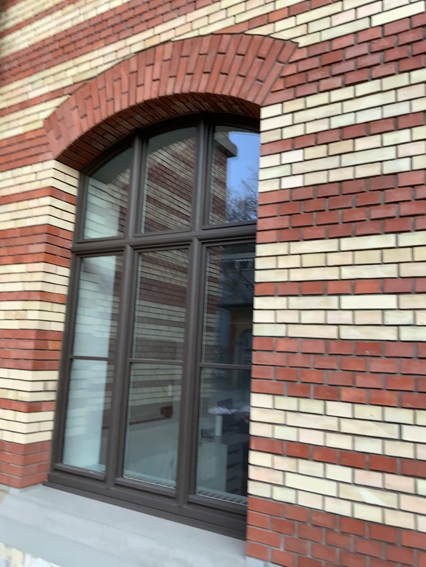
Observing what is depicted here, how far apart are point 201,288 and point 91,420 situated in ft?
5.47

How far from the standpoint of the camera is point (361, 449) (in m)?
2.08

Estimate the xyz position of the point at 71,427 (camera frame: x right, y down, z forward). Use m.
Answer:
(-1.12, 1.19, 3.74)

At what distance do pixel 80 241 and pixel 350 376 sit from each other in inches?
92.1

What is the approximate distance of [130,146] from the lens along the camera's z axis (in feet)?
11.9

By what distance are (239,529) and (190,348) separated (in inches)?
40.6

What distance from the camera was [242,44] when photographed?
2762 millimetres

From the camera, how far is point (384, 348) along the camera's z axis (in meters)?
2.10

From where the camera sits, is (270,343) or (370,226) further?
(270,343)

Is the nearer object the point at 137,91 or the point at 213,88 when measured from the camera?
the point at 213,88

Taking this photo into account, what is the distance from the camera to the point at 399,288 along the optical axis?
6.88ft

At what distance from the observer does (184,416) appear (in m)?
2.87

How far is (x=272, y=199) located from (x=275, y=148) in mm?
284

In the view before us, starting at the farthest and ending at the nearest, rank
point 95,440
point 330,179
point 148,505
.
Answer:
point 95,440, point 148,505, point 330,179

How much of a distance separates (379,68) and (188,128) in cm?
147

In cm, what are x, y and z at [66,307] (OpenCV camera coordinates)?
(-109, 23, 353)

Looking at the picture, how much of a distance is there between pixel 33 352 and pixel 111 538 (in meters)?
1.36

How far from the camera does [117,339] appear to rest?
127 inches

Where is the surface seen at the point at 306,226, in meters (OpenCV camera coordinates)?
(0.47, -0.26, 2.38)

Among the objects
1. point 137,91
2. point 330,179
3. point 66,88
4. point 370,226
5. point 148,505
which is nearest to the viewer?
point 370,226

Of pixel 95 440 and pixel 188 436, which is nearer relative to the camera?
pixel 188 436

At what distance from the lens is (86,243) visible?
3.59m

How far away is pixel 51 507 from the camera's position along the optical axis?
9.68 ft
